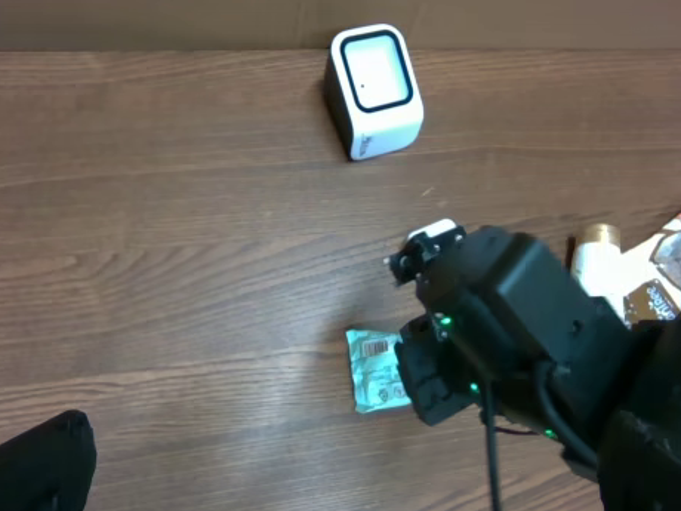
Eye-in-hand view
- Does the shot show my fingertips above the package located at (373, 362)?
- No.
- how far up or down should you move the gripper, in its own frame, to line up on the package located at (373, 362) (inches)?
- It's 8.8in down.
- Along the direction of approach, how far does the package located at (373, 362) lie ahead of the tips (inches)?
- I'd say 12.6in.
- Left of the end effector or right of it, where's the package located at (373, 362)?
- right
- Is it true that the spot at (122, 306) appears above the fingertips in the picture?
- Yes.
